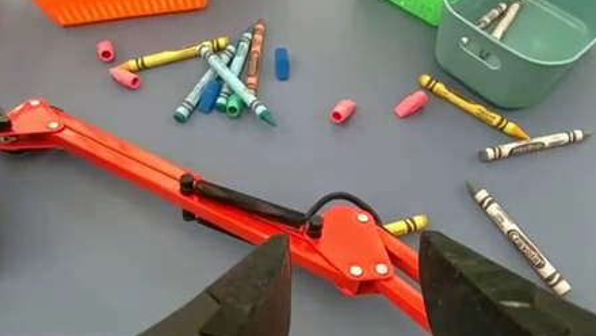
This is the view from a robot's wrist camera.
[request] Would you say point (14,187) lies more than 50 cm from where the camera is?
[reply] no
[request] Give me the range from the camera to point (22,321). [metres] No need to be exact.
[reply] 0.25 m
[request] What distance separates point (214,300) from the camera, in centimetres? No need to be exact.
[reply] 7 cm
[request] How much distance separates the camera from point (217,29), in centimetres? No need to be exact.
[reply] 38 cm
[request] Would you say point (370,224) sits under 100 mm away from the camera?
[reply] no
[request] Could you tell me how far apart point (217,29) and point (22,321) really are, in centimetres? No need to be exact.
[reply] 26 cm
